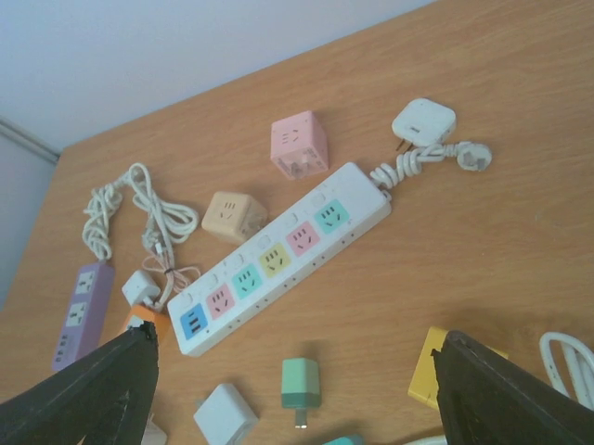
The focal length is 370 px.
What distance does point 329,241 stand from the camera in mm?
407

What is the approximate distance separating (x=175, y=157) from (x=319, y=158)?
306 millimetres

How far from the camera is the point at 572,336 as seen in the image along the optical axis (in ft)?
0.990

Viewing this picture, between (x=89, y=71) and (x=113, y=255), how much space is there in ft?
1.134

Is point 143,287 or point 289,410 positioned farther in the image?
point 143,287

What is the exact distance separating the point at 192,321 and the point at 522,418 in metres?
0.423

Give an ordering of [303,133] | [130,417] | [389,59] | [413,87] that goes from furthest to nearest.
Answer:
[389,59]
[413,87]
[303,133]
[130,417]

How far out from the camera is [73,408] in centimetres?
6.2

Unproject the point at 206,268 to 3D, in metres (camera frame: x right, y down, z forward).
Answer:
(-0.122, 0.067, 0.507)

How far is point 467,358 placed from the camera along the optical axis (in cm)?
7.7

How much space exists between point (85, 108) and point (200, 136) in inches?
11.89

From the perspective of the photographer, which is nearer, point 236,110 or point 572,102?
point 572,102

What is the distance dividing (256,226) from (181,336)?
16.3 cm

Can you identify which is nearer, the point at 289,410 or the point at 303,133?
the point at 289,410

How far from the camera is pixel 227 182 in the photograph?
0.561 metres

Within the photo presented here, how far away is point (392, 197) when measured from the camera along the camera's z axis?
0.429 metres

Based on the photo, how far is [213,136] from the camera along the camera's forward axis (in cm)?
62.4

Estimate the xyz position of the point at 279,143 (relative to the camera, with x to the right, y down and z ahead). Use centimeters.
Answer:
(-1.8, -9.7, 46.4)

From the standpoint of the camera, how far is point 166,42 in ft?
2.000

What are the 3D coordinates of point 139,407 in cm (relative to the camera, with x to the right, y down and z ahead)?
(-3.7, 4.5, 8.6)

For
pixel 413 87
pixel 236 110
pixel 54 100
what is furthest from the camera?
pixel 54 100

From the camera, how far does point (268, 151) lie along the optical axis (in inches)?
21.68

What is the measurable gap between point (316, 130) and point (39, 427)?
0.442 meters
